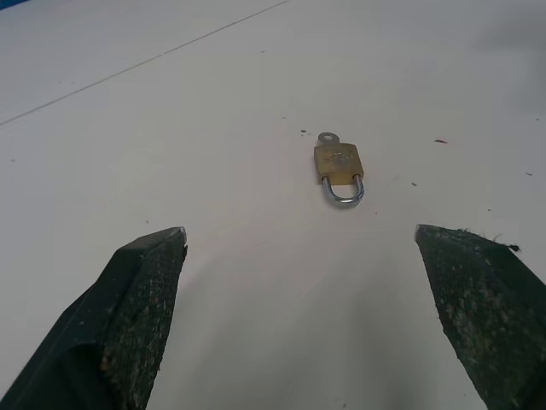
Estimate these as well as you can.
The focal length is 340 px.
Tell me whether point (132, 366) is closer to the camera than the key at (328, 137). yes
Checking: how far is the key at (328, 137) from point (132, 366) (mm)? about 153 millimeters
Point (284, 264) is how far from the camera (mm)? about 139 millimeters
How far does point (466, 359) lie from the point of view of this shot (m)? about 0.08 meters
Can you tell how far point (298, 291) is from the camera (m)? about 0.13 meters
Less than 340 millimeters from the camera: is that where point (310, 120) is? yes
